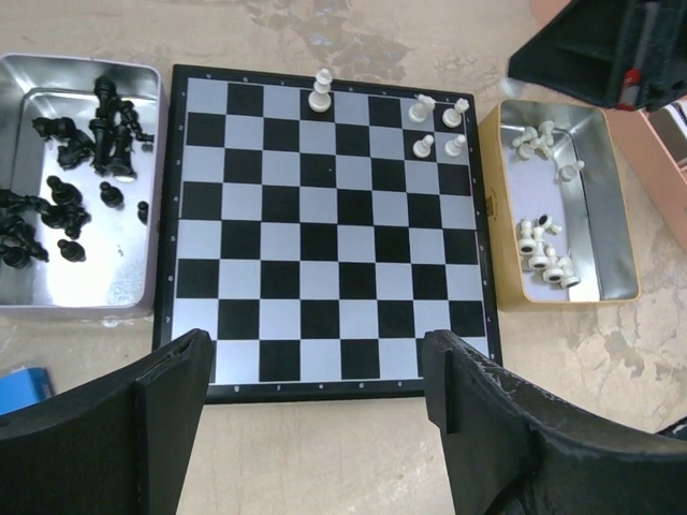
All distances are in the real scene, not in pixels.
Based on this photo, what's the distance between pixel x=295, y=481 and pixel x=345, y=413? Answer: Straight line: 2.4 inches.
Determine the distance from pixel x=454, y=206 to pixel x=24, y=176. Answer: roughly 14.0 inches
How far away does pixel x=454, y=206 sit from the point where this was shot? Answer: 16.4 inches or so.
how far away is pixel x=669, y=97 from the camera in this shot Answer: Close to 8.9 inches.
